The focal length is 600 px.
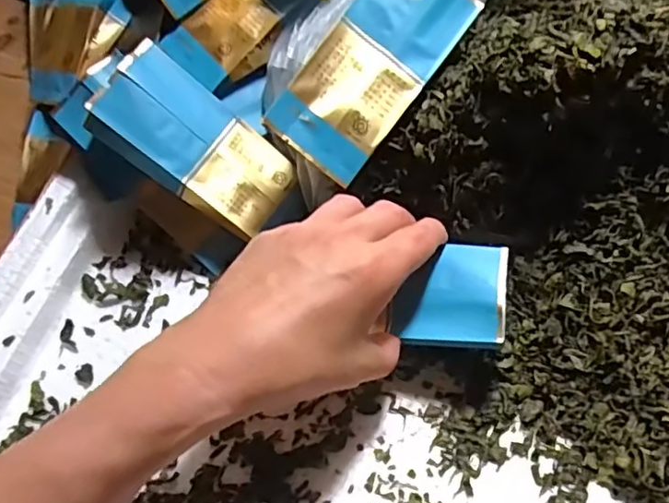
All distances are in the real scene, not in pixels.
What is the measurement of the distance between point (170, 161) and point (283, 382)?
162mm

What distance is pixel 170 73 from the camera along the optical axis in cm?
35.6

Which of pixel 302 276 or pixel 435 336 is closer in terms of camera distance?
pixel 302 276

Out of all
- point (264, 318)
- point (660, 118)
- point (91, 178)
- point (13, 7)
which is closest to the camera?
point (264, 318)

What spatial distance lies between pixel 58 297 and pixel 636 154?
1.106 feet

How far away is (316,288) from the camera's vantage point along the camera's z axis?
254mm

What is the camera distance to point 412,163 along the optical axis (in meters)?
0.333

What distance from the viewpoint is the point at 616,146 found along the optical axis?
306 mm

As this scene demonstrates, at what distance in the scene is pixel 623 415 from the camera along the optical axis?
0.952 feet

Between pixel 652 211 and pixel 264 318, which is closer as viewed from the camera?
pixel 264 318

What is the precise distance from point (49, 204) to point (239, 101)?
0.423ft

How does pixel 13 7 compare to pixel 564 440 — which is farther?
pixel 13 7

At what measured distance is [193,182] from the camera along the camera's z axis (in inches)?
13.67

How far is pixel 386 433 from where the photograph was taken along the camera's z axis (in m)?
0.313

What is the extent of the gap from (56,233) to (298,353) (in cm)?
20.9

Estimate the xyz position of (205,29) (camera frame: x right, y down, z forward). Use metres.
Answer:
(-0.080, -0.140, 0.408)

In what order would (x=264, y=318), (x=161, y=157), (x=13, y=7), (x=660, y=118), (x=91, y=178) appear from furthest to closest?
(x=13, y=7) > (x=91, y=178) > (x=161, y=157) > (x=660, y=118) > (x=264, y=318)

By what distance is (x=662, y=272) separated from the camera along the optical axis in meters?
0.311

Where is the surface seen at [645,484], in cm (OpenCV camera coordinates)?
(15.4, 11.5, 26.9)

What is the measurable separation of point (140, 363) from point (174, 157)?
0.139m

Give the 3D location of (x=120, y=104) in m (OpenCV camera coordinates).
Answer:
(-0.111, -0.076, 0.342)

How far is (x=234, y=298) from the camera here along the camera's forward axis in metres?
0.254

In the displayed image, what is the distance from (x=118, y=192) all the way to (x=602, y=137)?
11.08 inches
